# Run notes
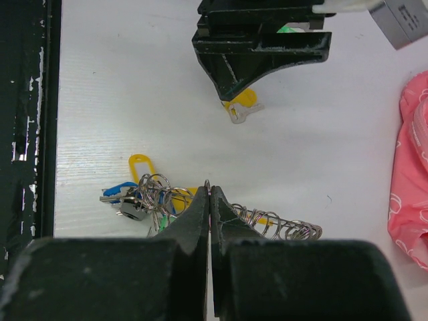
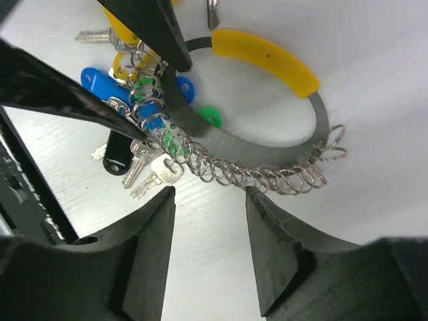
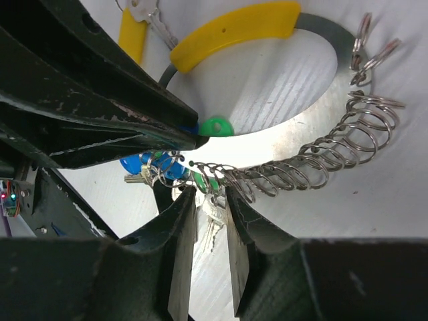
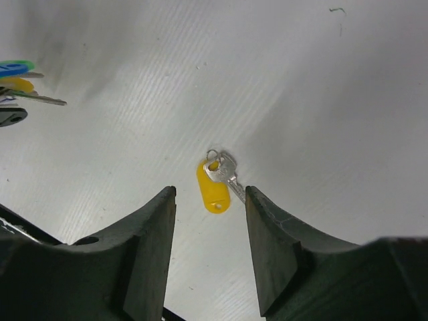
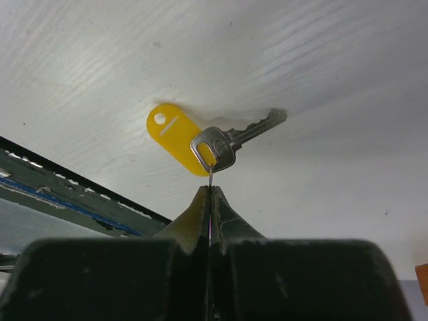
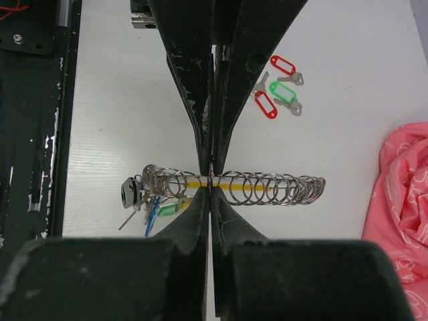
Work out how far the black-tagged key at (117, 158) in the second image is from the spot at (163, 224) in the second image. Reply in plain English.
Straight-line distance, the black-tagged key at (117, 158) in the second image to the spot at (163, 224) in the second image: 116 millimeters.
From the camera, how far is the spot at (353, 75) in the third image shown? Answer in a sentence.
Looking through the camera, the spot at (353, 75) in the third image shown is about 122 millimeters away.
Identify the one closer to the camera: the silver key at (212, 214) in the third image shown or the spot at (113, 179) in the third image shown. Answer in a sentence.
Between the silver key at (212, 214) in the third image shown and the spot at (113, 179) in the third image shown, the one more in the foreground is the silver key at (212, 214) in the third image shown.
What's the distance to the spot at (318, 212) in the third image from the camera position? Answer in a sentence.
Measured from the camera, the spot at (318, 212) in the third image is 144 millimeters away.
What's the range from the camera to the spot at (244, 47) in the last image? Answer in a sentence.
Seen from the camera, the spot at (244, 47) in the last image lies at a depth of 94 millimeters.
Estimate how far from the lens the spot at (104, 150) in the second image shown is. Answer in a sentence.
The distance from the camera to the spot at (104, 150) in the second image shown is 214 millimeters.
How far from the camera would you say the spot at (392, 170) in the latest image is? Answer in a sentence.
Measured from the camera, the spot at (392, 170) in the latest image is 410 millimeters away.
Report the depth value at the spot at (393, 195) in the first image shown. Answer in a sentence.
Judging by eye, the spot at (393, 195) in the first image shown is 354 millimeters from the camera.
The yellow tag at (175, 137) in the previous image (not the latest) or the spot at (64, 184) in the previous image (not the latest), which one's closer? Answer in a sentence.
Measured from the camera, the closer of the spot at (64, 184) in the previous image (not the latest) and the yellow tag at (175, 137) in the previous image (not the latest) is the yellow tag at (175, 137) in the previous image (not the latest).
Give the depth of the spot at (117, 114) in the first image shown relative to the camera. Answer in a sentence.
Judging by eye, the spot at (117, 114) in the first image shown is 273 millimeters from the camera.
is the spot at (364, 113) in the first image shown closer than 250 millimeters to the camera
No
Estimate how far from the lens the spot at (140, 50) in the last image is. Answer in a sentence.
From the lens, the spot at (140, 50) in the last image is about 364 millimeters away.
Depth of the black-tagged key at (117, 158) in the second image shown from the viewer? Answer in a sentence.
The z-distance from the camera to the black-tagged key at (117, 158) in the second image shown is 209 millimeters.
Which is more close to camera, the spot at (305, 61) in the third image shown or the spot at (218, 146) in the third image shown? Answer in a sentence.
Between the spot at (305, 61) in the third image shown and the spot at (218, 146) in the third image shown, the one more in the foreground is the spot at (305, 61) in the third image shown.
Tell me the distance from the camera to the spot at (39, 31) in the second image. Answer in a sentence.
The camera is separated from the spot at (39, 31) in the second image by 199 millimeters.
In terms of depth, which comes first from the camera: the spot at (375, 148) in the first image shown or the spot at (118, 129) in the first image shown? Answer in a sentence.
Comparing the spot at (375, 148) in the first image shown and the spot at (118, 129) in the first image shown, the smaller distance from the camera belongs to the spot at (118, 129) in the first image shown.
